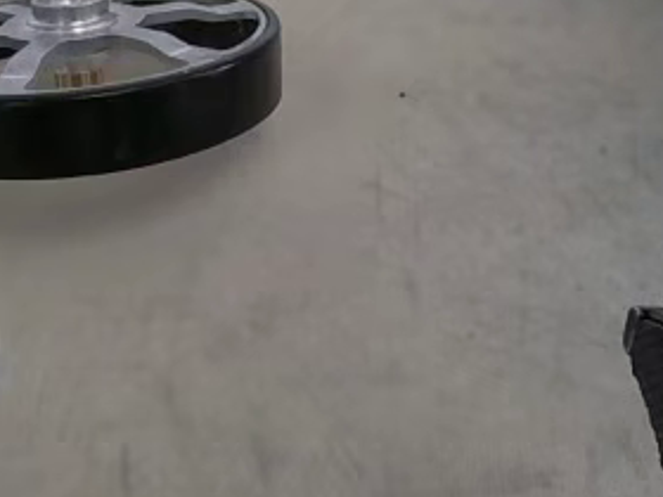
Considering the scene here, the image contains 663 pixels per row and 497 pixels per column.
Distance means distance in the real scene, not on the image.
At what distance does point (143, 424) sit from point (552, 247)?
81 millimetres

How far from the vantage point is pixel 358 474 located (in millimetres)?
142

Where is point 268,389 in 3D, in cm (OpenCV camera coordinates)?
(-1.1, 2.3, 15.3)

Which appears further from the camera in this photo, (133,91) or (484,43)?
(484,43)

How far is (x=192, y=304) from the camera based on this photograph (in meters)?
0.166

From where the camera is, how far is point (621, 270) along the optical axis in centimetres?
17.3

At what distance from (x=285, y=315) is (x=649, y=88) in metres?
0.103

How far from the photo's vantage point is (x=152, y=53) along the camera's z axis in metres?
0.192

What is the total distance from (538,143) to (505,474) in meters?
0.081

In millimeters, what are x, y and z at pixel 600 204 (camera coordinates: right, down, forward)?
(50, -8, 185)

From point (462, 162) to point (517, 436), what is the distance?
6.7 cm

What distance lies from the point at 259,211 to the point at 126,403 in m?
0.050

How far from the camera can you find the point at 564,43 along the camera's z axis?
0.746 ft

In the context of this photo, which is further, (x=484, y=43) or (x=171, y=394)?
(x=484, y=43)

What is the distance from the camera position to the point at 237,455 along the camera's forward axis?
0.473 ft

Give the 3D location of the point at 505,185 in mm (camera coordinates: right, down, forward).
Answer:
(34, -12, 190)

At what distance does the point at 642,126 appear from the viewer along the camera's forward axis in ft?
0.668

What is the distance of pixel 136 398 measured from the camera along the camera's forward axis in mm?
151

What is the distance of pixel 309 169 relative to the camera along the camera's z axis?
0.192 meters

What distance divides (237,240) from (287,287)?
0.015 metres
